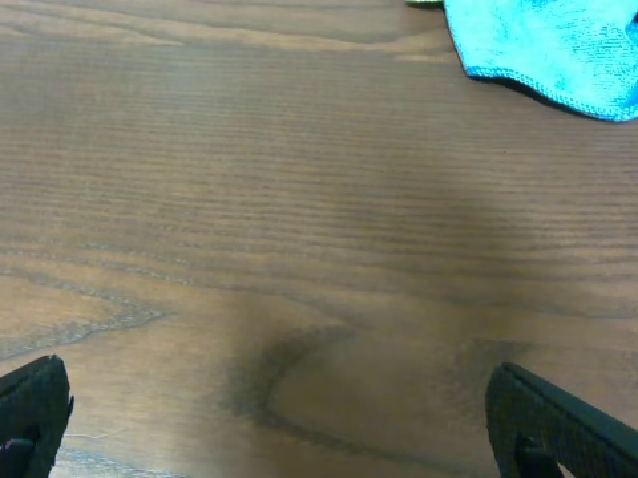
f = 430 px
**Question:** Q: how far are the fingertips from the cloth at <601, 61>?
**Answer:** Approx. 0.286 m

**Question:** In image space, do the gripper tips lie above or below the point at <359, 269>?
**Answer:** Below

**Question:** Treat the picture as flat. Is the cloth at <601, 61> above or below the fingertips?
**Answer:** Above

